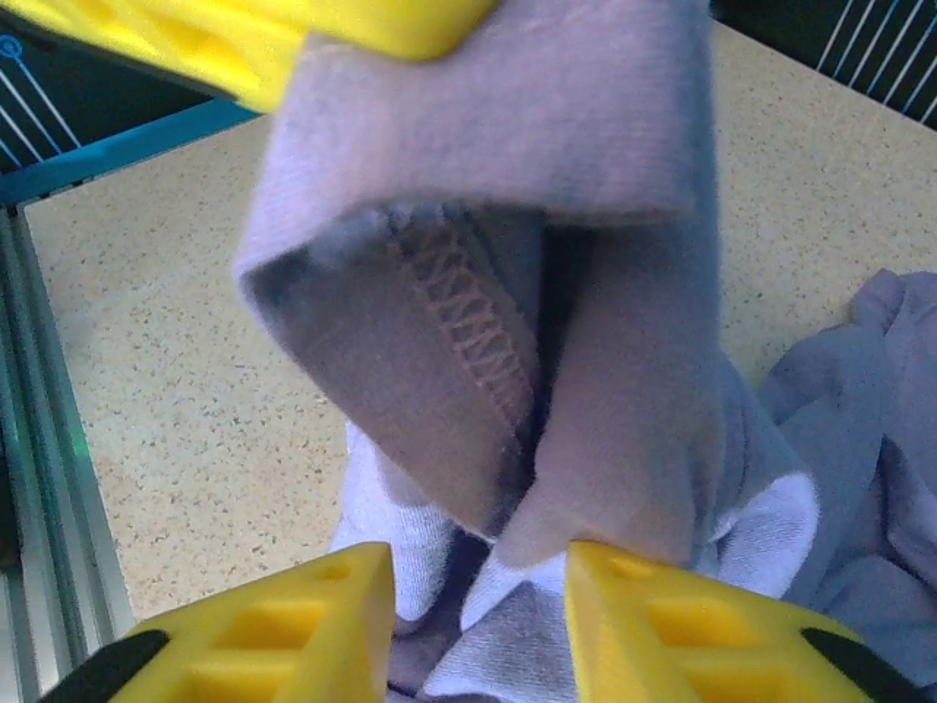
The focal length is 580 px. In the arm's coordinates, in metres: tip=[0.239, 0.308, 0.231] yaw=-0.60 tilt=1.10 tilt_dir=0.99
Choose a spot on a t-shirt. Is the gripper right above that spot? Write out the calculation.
T-shirt: at (483, 293)
Where the gripper would land: below the picture
Offset right in the picture: about 0.001 m
Offset up in the picture: about 0.014 m
Picture right, in the arm's axes = (cos(yaw), sin(yaw)) = (cos(-0.60), sin(-0.60)) = (0.825, -0.565)
Picture up, in the arm's axes = (-sin(yaw), cos(yaw)) = (0.565, 0.825)
Move = offset right * picture right + offset up * picture up = 0.001 * (0.825, -0.565) + 0.014 * (0.565, 0.825) = (0.009, 0.011) m
Goal = tip + move = (0.239, 0.308) + (0.009, 0.011) = (0.248, 0.319) m
Distance to move = sqrt(0.009^2 + 0.011^2) = 0.014 m
Lined up (within 0.02 m)? 0.014 < 0.02, so yes
